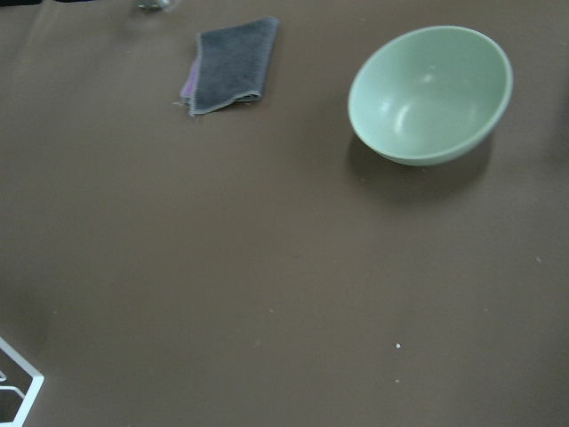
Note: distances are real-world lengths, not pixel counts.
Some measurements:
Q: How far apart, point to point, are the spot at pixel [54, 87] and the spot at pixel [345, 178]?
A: The Euclidean distance from the spot at pixel [54, 87] to the spot at pixel [345, 178] measures 60.3 cm.
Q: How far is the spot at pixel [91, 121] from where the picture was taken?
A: The spot at pixel [91, 121] is at a depth of 65.5 cm.
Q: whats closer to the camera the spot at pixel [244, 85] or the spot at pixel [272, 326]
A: Of the spot at pixel [244, 85] and the spot at pixel [272, 326], the shallower in depth is the spot at pixel [272, 326].
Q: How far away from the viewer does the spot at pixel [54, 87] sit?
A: From where the picture was taken, the spot at pixel [54, 87] is about 74.0 cm away.
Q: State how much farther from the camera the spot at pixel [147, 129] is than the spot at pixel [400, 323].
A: The spot at pixel [147, 129] is more remote from the camera than the spot at pixel [400, 323] by 23.3 cm.
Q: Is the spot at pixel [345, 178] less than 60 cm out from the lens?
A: Yep.
